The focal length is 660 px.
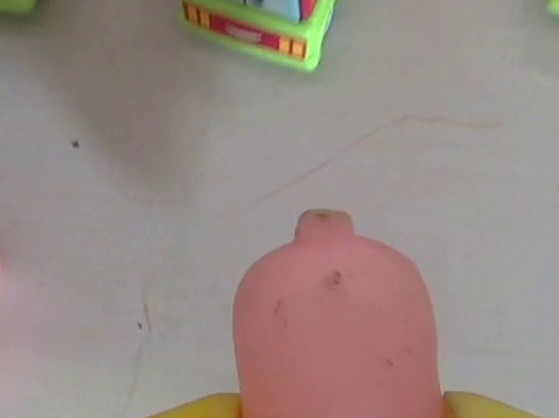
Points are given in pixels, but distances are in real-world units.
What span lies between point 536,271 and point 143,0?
0.322 feet

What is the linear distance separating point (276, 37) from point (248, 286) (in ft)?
0.18

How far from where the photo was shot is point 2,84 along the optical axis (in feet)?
0.46

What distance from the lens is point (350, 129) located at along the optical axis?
133 mm

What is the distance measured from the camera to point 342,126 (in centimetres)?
13.3

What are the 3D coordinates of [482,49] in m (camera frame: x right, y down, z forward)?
(0.043, -0.034, 0.134)

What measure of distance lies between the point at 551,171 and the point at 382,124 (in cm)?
3.5

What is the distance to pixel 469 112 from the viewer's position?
13.2cm

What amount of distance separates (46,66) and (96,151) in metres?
0.02

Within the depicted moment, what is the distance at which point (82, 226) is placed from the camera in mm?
133

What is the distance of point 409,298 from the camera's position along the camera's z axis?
0.287ft

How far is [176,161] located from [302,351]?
0.206 ft

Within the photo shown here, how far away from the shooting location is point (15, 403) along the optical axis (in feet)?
0.42

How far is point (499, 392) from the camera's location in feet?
0.40

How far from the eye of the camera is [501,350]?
12.3cm

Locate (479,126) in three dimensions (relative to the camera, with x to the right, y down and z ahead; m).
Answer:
(0.041, -0.017, 0.131)

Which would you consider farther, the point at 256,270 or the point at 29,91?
the point at 29,91

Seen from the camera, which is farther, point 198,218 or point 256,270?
point 198,218

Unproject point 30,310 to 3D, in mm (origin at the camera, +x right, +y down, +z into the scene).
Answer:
(-47, 19, 131)

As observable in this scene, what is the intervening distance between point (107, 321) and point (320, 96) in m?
0.06
